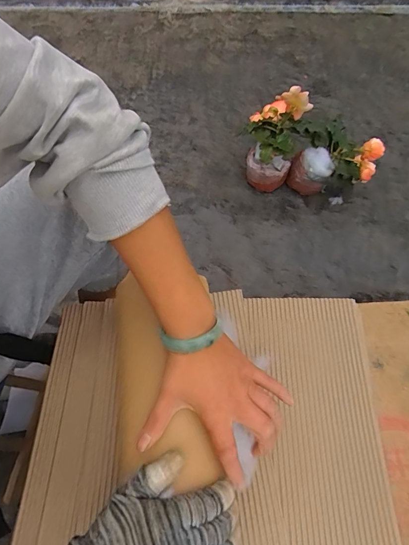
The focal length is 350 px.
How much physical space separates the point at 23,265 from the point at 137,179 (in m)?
0.20

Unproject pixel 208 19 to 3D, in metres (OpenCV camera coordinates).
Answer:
(0.013, -0.863, 1.146)

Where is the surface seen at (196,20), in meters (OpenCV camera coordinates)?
(-0.027, -0.862, 1.150)

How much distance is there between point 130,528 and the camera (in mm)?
282

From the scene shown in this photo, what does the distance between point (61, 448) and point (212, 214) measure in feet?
1.88

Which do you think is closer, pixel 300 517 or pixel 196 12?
pixel 300 517

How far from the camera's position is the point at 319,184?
0.83 m

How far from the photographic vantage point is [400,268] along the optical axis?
76.3cm

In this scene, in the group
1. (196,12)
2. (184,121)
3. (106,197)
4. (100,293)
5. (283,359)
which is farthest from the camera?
(196,12)

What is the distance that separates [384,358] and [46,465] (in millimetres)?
432

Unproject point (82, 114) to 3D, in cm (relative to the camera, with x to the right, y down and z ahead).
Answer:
(-7.8, -10.1, 21.8)

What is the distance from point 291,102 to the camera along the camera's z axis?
2.422ft

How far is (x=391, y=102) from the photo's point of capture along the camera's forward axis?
98.5 cm

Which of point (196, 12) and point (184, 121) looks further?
point (196, 12)

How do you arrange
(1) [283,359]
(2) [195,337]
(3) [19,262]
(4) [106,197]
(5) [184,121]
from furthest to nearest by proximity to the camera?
(5) [184,121]
(1) [283,359]
(3) [19,262]
(2) [195,337]
(4) [106,197]

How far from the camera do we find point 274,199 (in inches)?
34.01

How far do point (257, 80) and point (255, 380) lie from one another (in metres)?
0.99

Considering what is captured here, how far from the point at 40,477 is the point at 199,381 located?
255mm

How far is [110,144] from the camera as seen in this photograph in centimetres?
23.6

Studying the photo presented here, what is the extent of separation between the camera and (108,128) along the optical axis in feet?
0.76

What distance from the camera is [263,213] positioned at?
0.84 meters

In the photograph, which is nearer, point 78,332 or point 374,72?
point 78,332

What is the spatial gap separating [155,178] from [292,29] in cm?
120.8
